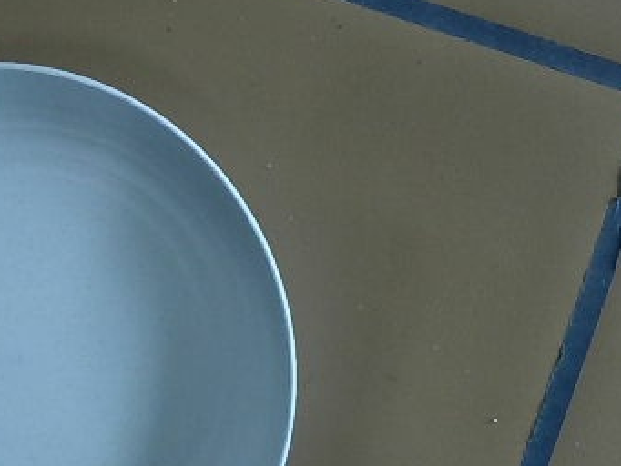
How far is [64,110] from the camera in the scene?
1.057 ft

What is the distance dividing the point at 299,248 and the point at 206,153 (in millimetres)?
52

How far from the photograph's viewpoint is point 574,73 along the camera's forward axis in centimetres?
31.3

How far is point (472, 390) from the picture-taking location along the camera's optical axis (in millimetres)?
324

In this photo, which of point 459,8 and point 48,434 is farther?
point 48,434

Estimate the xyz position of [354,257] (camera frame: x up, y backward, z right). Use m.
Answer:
(-0.009, -0.328, 0.017)

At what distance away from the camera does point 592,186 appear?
31.4cm

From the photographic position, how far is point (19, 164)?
33.3cm

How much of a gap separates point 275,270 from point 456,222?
2.81 inches

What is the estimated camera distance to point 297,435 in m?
0.335

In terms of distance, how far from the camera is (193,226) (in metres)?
0.325

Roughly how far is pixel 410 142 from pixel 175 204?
93 mm

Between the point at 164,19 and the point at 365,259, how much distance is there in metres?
0.123

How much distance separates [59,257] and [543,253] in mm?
187

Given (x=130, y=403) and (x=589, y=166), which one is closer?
(x=589, y=166)

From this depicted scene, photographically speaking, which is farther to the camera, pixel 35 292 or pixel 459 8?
pixel 35 292

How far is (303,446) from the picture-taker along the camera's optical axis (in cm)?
33.5

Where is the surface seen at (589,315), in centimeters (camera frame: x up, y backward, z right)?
(-3.2, -31.6, 10.6)

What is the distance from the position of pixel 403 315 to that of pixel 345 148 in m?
0.069

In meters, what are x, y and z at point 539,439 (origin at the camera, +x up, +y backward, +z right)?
(-0.079, -0.321, 0.088)

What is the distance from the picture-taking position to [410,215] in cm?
32.4
